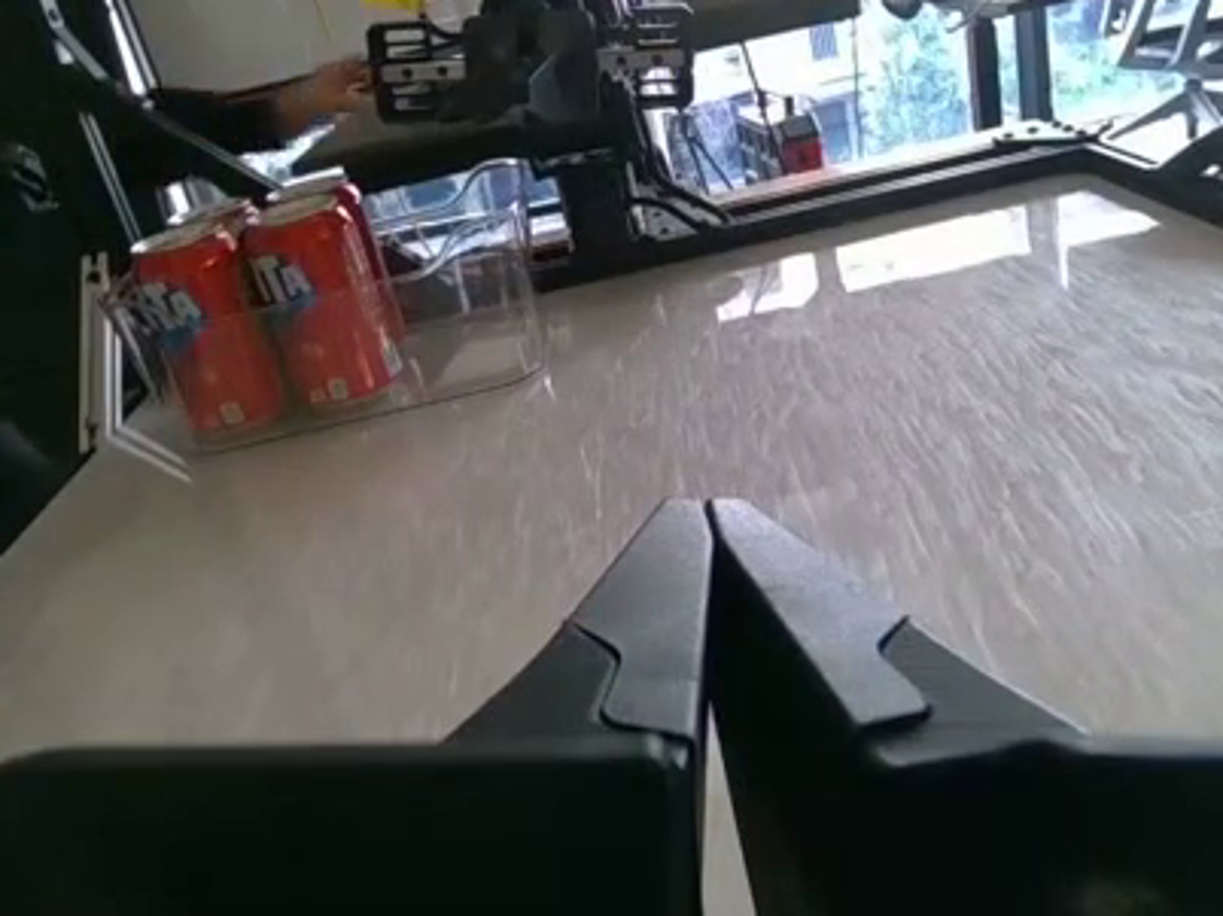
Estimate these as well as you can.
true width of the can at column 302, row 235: 0.056m.
